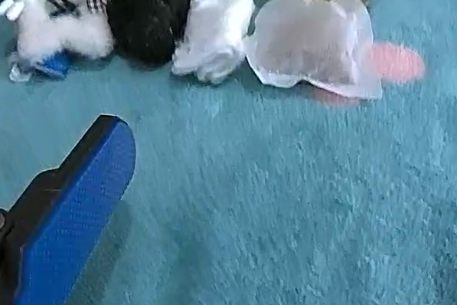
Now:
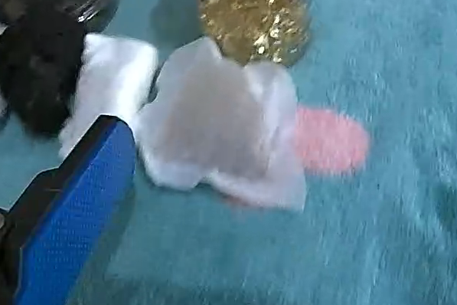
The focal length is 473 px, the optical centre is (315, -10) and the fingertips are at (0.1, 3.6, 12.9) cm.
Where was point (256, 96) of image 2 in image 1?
[341, 18]
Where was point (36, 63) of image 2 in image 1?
out of view
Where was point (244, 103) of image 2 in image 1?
[331, 25]
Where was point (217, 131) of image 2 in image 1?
[309, 47]
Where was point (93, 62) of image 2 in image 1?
[200, 6]
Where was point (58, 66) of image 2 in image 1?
[170, 7]
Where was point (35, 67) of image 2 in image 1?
[157, 0]
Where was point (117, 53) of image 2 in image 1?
out of view
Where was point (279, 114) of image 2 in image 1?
[358, 34]
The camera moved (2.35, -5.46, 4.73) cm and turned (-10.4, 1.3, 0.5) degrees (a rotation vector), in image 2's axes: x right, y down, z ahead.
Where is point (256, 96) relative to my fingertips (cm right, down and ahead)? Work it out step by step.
Match in image 1: (341, 18)
Lens distortion: small
Corrected for the turn = (341, 18) rotated by (10.4, -1.3, -0.5) degrees = (330, -68)
Disparity in y = -68 - 96 = -164 px
Pixels from centre = -68 - (-10) = -58 px
Depth = (focal length * move down - pixels from centre * move ahead) / disparity = (473 * (-5.46) - (-58) * 4.73) / (-164) = (-2582.58 - (-274.34)) / (-164) = -2308.24 / (-164) = 14.1 cm
Right of the camera = (x - centre x) * depth / focal length = (256 - 315) * 14.1 / 473 = -1.8 cm
Down from the camera = (y - centre y) * depth / focal length = (96 - (-10)) * 14.1 / 473 = 3.2 cm
From the fingertips = (right, down, depth) - fingertips = (-1.8, 3.2, 14.1) - (0.1, 3.6, 12.9) = (-1.9, -0.4, 1.2) cm
Between the fingers? maybe
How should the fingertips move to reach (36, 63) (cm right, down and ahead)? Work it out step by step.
Match in image 1: out of view, so can't triangulate
Estimated depth ~ 13.8 cm
Right of the camera ~ -9.4 cm
Down from the camera ~ 2.5 cm
From the fingertips = (right, down, depth) - fingertips = (-9.4, 2.5, 13.8) - (0.1, 3.6, 12.9) = (-9.5, -1.1, 0.9) cm
Between the fingers? no
